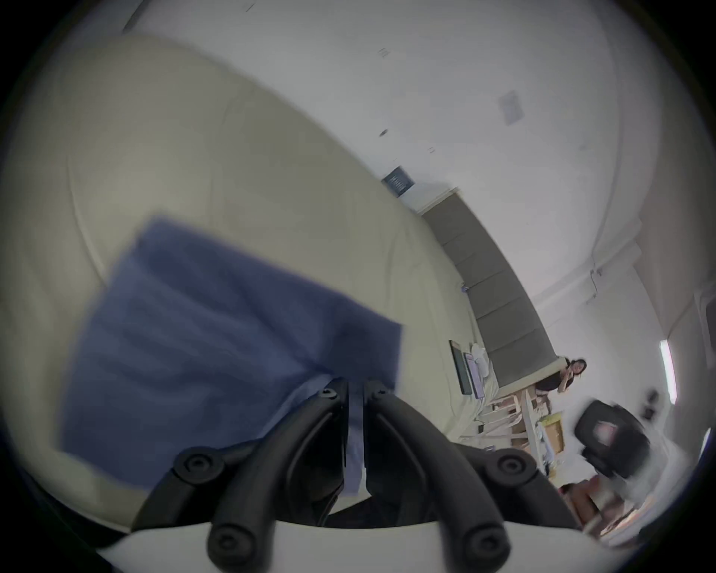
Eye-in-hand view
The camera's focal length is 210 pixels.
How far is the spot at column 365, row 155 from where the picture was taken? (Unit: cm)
103.9 centimeters
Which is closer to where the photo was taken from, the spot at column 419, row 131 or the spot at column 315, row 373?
the spot at column 315, row 373
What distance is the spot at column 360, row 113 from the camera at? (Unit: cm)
83.6 centimeters
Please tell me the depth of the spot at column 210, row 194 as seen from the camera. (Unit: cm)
23.8 centimeters
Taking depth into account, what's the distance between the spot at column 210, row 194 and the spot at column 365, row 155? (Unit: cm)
103.0 centimeters
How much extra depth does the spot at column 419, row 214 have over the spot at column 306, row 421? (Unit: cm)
121.0 centimeters
